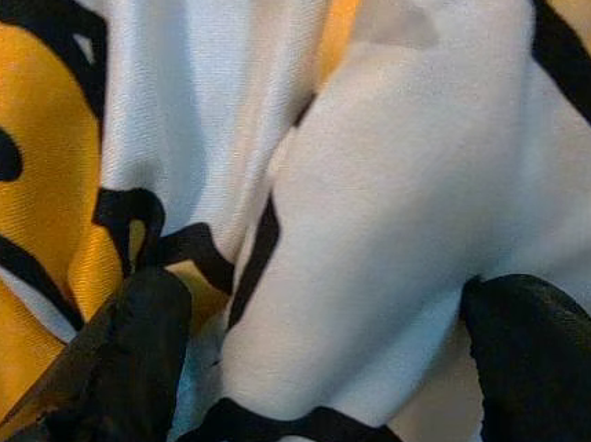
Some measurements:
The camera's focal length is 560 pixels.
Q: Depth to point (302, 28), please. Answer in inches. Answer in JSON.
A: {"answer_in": 3}
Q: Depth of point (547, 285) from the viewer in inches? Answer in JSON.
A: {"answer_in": 4}
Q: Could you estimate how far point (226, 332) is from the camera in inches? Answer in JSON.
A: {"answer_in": 4}
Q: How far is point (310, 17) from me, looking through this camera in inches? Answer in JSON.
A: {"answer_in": 3}
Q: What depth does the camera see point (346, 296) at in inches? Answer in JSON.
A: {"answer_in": 3}
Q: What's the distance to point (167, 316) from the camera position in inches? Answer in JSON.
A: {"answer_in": 3}
